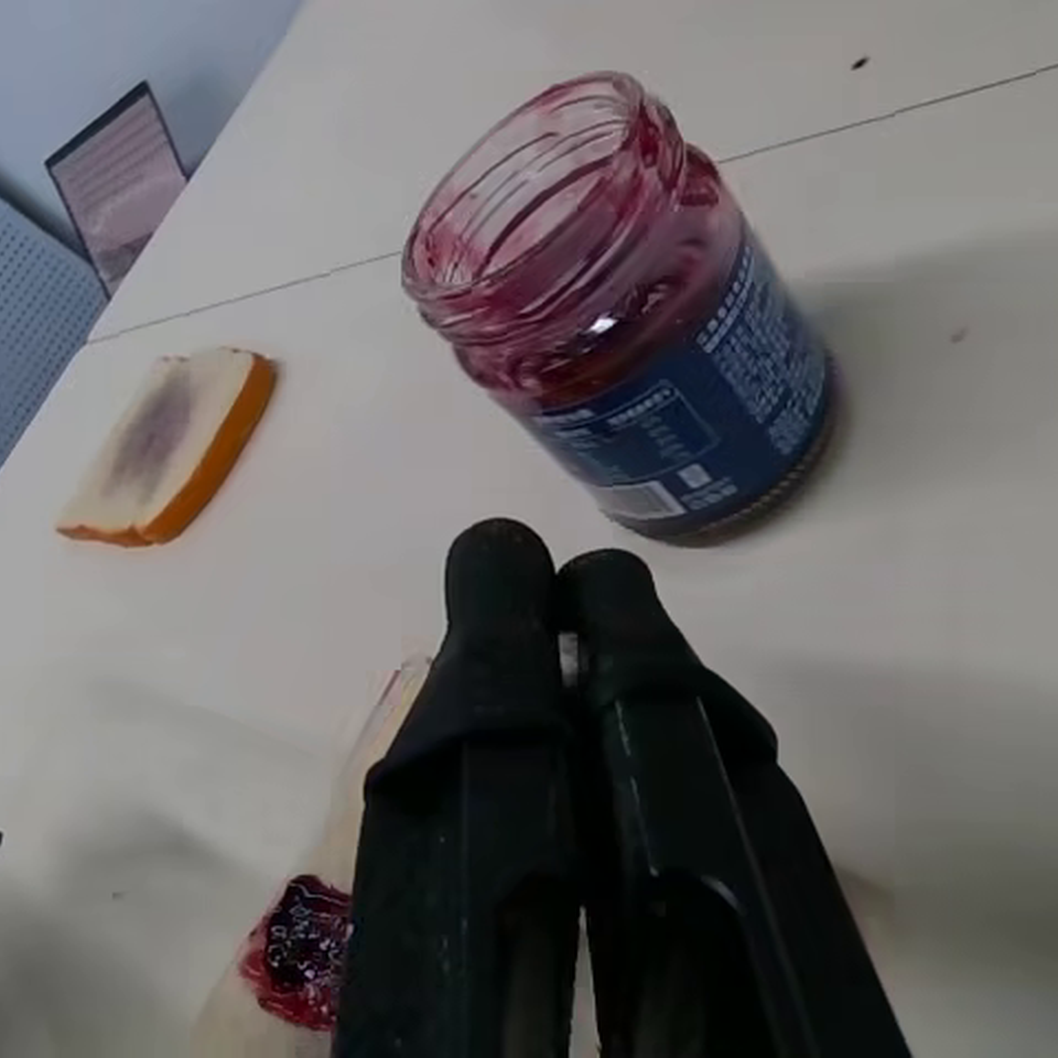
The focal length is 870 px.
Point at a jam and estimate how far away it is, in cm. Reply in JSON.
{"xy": [596, 281], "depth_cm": 14.5}
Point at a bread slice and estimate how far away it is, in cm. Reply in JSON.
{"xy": [166, 461], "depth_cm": 39.5}
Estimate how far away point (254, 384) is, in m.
0.39
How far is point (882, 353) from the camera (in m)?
0.19
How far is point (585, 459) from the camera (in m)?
0.17
